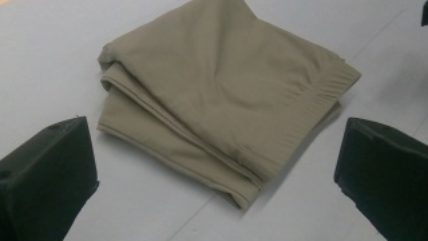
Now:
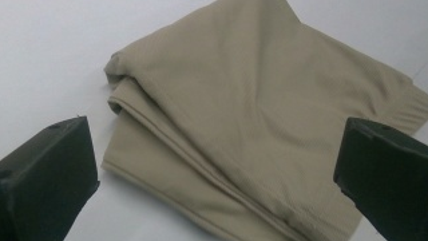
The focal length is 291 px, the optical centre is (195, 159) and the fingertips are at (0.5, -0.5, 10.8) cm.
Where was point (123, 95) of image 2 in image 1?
[112, 75]
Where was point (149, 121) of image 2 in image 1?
[132, 92]
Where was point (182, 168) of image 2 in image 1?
[157, 125]
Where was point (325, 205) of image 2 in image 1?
[263, 145]
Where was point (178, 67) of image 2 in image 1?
[153, 53]
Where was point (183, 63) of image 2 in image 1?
[158, 50]
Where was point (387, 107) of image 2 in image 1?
[319, 78]
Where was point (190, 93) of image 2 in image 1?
[163, 71]
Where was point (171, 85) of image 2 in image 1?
[149, 66]
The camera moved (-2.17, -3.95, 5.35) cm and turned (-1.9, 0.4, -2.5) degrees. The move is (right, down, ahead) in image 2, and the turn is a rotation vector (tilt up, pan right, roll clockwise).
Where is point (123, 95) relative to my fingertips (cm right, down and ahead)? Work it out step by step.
In image 1: (112, 75)
Lens distortion: small
Without the rotation = (112, 75) rotated by (1.9, -0.4, 2.5) degrees = (113, 61)
Disparity in y = 61 − 95 = -34 px
Pixels from centre = 61 − 159 = -98 px
Depth = (focal length × move down − pixels from centre × move ahead) / disparity = (291 × (-3.95) − (-98) × 5.35) / (-34) = (-1149.45 − (-524.3)) / (-34) = -625.15 / (-34) = 18.4 cm
Right of the camera = (x − centre x) × depth / focal length = (123 − 195) × 18.4 / 291 = -4.6 cm
Down from the camera = (y − centre y) × depth / focal length = (95 − 159) × 18.4 / 291 = -4.0 cm
Offset = (right, down, depth) − fingertips = (-4.6, -4.0, 18.4) − (0.5, -0.5, 10.8) = (-5.1, -3.5, 7.6) cm
Between the fingers? no
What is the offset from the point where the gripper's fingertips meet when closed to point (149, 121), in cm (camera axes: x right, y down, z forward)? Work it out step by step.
In image 1: (132, 92)
Lens distortion: small
Without the rotation = (132, 92) rotated by (1.9, -0.4, 2.5) degrees = (133, 79)
Disparity in y = 79 − 121 = -42 px
Pixels from centre = 79 − 159 = -80 px
Depth = (focal length × move down − pixels from centre × move ahead) / disparity = (291 × (-3.95) − (-80) × 5.35) / (-42) = (-1149.45 − (-428)) / (-42) = -721.45 / (-42) = 17.2 cm
Right of the camera = (x − centre x) × depth / focal length = (149 − 195) × 17.2 / 291 = -2.7 cm
Down from the camera = (y − centre y) × depth / focal length = (121 − 159) × 17.2 / 291 = -2.2 cm
Offset = (right, down, depth) − fingertips = (-2.7, -2.2, 17.2) − (0.5, -0.5, 10.8) = (-3.2, -1.7, 6.4) cm
Between the fingers? no
